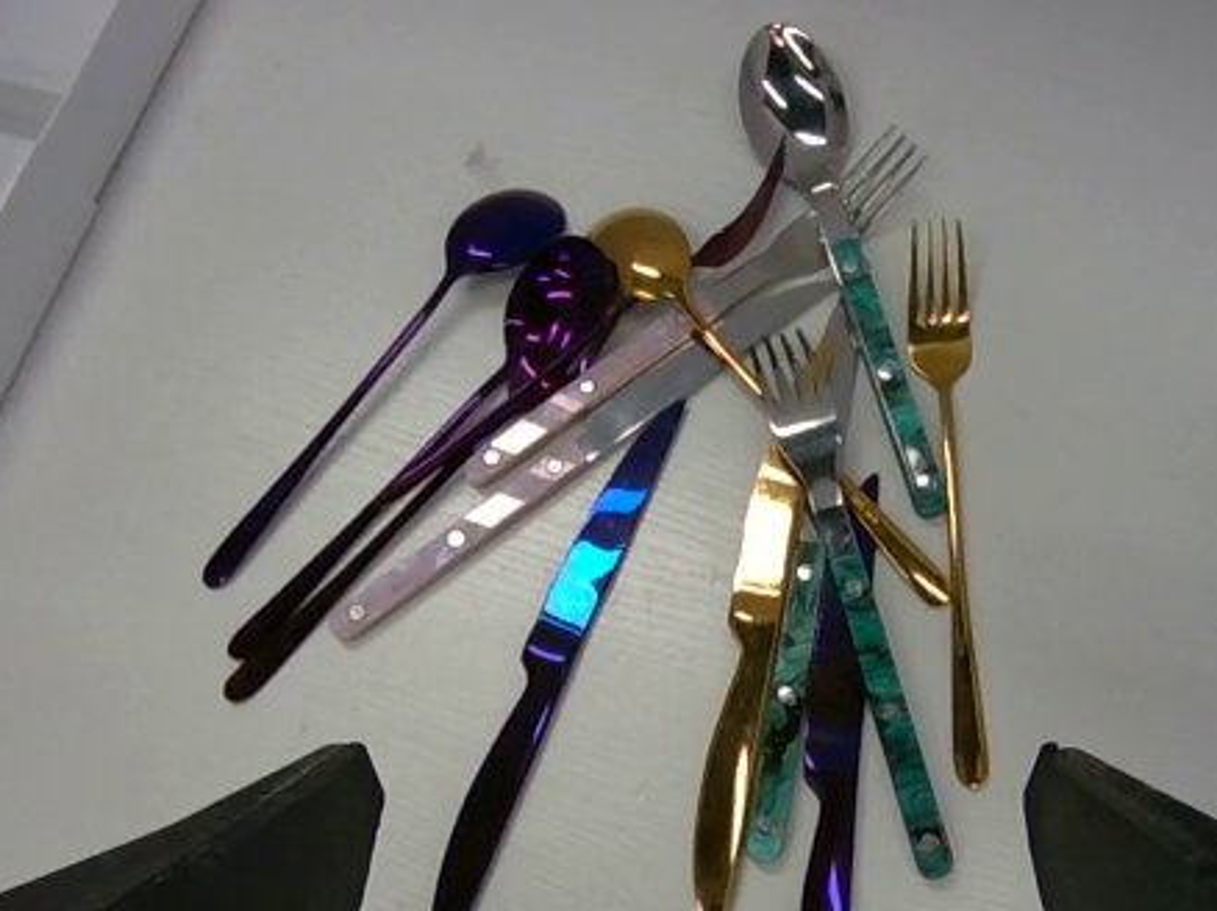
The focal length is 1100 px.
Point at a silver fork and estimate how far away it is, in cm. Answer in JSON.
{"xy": [804, 398], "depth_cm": 40.5}
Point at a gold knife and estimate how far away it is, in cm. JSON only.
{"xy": [773, 512], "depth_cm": 40.2}
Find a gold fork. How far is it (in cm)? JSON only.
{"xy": [940, 345], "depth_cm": 41.6}
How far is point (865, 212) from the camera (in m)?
0.435
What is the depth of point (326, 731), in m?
0.400
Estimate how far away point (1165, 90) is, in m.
0.439
